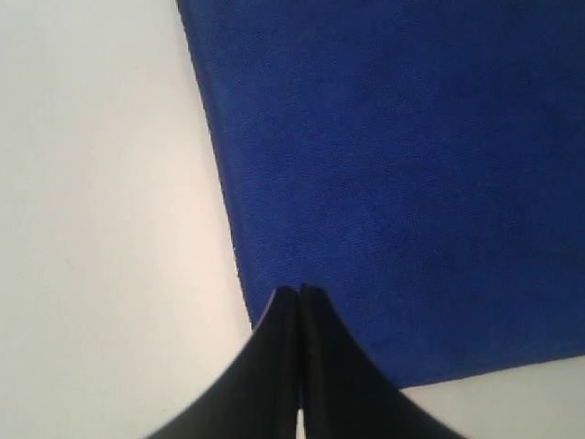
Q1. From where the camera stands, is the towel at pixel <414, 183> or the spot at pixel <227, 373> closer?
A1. The spot at pixel <227, 373> is closer to the camera.

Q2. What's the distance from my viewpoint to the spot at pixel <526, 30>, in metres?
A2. I'd estimate 0.196 metres.

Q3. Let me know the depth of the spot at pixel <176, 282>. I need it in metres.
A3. Maybe 0.219 metres.

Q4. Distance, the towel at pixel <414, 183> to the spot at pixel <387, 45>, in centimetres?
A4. Estimated: 6.3 centimetres.

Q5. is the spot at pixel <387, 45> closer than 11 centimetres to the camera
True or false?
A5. false

